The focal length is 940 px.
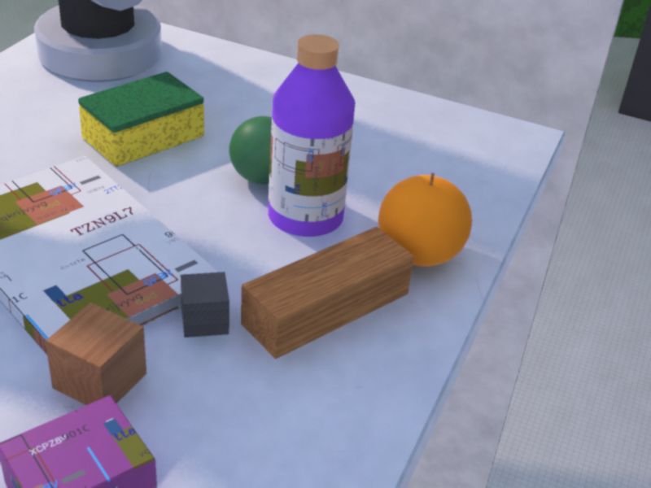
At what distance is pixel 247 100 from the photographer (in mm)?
905

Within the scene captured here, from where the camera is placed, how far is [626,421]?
68.67 inches

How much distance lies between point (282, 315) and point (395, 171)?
0.26 m

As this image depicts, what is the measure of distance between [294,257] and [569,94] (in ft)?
1.46

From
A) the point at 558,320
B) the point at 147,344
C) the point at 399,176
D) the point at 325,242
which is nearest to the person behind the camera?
the point at 147,344

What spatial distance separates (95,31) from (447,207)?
1.383 ft

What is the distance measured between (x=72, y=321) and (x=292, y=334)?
0.14m

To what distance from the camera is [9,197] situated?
28.79 inches

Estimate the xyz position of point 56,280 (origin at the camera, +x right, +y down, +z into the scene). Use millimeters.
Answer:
(-189, 25, 658)

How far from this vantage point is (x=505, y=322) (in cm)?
121.8

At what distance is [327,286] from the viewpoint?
0.64m

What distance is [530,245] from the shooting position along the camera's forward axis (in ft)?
3.73

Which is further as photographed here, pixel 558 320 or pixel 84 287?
pixel 558 320

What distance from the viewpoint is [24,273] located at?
661 mm

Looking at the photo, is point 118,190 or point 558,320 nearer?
point 118,190

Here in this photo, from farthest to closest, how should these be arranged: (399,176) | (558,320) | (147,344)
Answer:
(558,320) > (399,176) > (147,344)

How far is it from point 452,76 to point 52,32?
434 millimetres

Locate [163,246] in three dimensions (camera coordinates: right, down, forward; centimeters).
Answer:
(-12.0, 0.2, 69.7)

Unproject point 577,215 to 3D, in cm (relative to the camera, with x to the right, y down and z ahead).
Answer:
(60.9, -7.0, 226.6)

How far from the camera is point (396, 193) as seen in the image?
27.42 inches

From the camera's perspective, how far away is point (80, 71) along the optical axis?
2.959 feet

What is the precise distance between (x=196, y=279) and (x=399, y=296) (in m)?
0.15
